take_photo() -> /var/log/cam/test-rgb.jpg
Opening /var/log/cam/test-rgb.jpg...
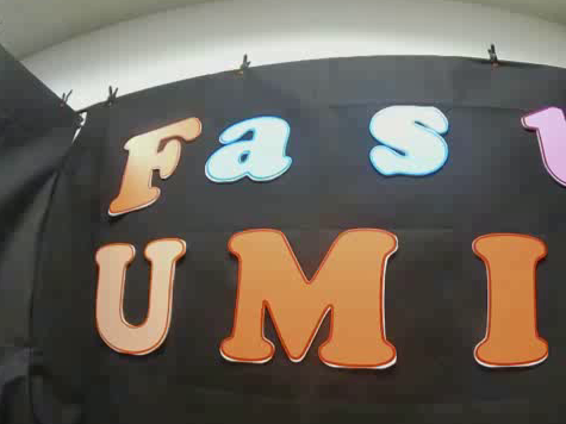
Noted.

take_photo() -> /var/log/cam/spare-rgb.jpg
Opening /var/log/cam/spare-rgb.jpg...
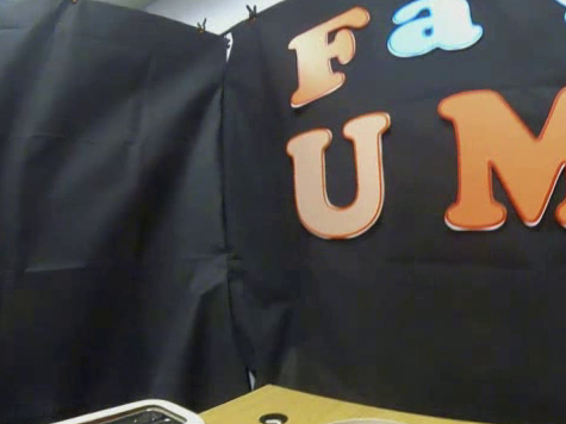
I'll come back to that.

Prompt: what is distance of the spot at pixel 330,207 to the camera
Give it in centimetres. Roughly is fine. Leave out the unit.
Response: 101

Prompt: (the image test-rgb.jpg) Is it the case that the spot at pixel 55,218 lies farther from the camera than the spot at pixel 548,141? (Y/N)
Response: Y

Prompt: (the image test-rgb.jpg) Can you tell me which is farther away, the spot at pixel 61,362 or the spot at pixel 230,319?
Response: spot at pixel 61,362

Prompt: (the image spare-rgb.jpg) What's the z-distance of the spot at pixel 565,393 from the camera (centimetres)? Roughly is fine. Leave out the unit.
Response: 52

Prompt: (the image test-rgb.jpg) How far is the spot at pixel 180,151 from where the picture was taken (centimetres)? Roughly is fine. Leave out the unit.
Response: 118

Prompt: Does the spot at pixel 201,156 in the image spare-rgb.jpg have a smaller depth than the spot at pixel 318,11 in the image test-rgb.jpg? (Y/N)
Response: Y

